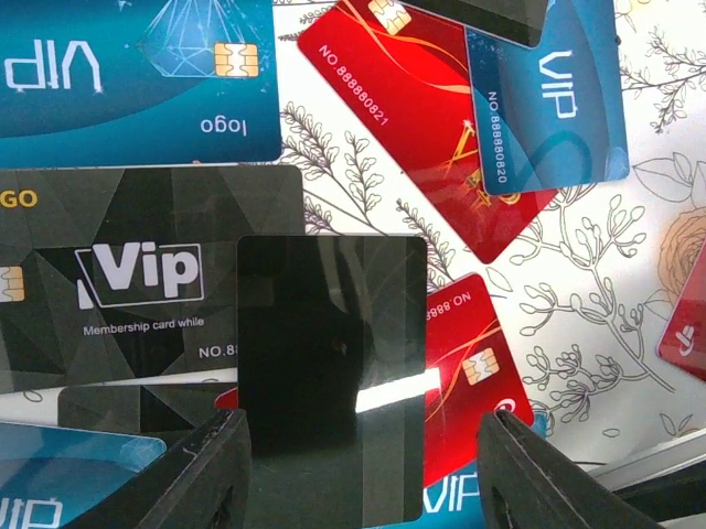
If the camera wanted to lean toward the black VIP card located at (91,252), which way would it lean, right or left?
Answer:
Left
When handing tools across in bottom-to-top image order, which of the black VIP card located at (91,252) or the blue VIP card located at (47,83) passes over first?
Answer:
The black VIP card
